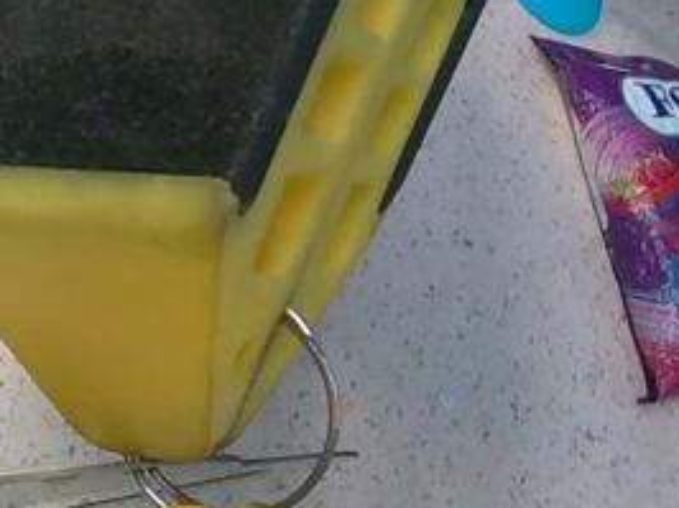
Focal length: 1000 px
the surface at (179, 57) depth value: 73 millimeters.
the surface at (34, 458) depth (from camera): 257 millimeters.
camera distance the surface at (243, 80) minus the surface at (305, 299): -38 millimeters.
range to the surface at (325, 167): 92 millimeters.
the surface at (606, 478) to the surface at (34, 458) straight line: 226 millimeters.
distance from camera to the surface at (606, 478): 394 millimeters.
